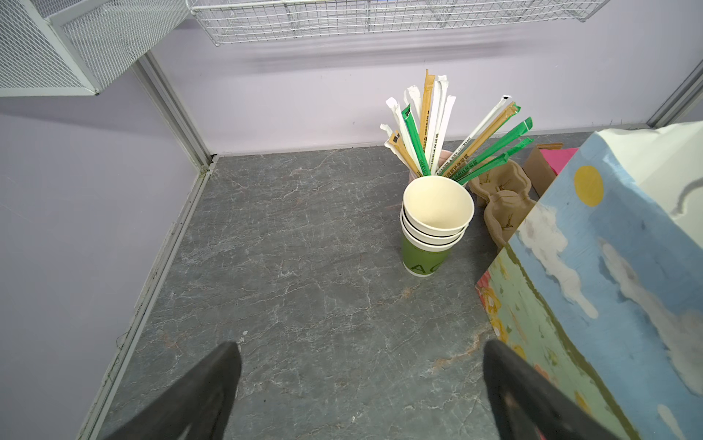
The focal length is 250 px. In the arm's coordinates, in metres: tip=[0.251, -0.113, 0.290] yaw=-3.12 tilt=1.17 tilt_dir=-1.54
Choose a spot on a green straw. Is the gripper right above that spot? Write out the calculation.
Green straw: at (406, 112)
Going straight down, the gripper lands at: (360, 417)
Gap right in the image ≈ 0.063 m
Gap up in the image ≈ 0.258 m
Image right, in the arm's axes = (cos(yaw), sin(yaw)) = (cos(-3.12), sin(-3.12)) = (-1.000, -0.022)
Image up, in the arm's axes = (-sin(yaw), cos(yaw)) = (0.022, -1.000)
Move = gap right * image right + gap up * image up = 0.063 * (-1.000, -0.022) + 0.258 * (0.022, -1.000) = (-0.057, -0.259) m
Target = tip + move = (0.251, -0.113) + (-0.057, -0.259) = (0.194, -0.372) m
Length of the move = sqrt((-0.057)^2 + (-0.259)^2) = 0.265 m
Lined up (within 0.02 m)? 0.265 >= 0.02, so no
